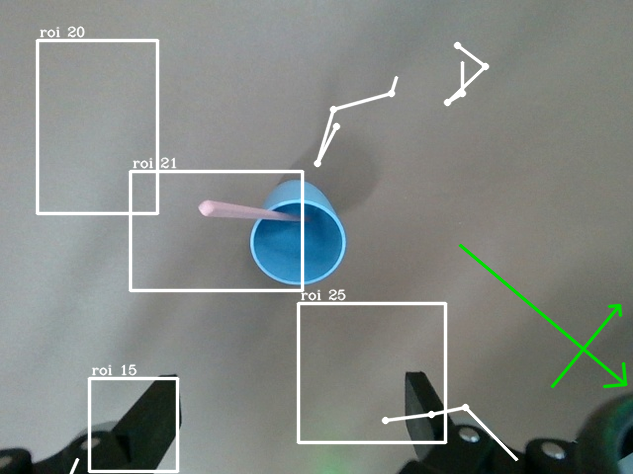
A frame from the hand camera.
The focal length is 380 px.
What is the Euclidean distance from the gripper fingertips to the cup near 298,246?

22.5 cm

